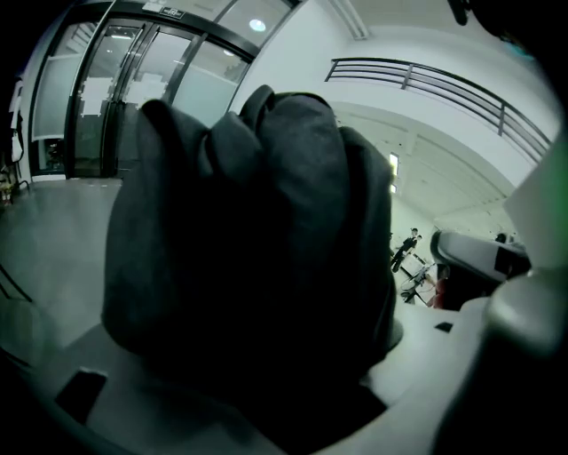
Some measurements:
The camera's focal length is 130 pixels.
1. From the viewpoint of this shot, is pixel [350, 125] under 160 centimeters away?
No.
